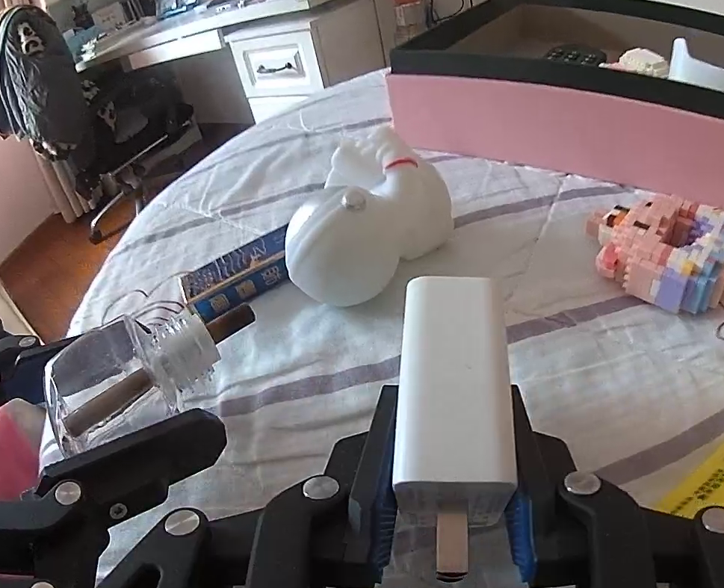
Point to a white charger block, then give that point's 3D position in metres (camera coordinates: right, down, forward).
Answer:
(455, 385), at (0.018, 0.018, 0.086)

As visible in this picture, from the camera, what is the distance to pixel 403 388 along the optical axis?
0.090 metres

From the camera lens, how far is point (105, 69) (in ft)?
4.865

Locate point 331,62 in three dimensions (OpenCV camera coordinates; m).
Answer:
(-0.090, -0.542, 0.993)

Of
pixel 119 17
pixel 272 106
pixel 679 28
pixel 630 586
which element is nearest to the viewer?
pixel 630 586

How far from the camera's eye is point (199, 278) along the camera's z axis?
7.52 inches

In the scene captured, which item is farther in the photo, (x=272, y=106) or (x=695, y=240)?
(x=272, y=106)

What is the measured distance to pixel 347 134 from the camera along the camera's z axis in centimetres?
28.8

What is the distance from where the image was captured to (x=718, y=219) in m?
0.138

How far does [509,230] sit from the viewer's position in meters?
0.189

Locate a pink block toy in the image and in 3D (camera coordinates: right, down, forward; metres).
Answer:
[671,252], at (0.106, -0.014, 0.133)

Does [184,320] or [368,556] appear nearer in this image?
[368,556]

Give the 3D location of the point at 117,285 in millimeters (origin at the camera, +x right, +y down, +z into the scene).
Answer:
(-134, -4, 226)

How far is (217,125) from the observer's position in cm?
219.7

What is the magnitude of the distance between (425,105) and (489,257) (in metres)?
0.105

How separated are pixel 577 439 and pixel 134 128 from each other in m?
1.842

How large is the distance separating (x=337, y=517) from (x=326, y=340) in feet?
0.310

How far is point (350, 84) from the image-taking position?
35.3 cm

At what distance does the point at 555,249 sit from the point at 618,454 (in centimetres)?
9.1

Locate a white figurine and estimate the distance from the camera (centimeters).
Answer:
[402, 185], 16.5 centimeters

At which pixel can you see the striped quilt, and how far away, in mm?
(604, 341), 139 mm
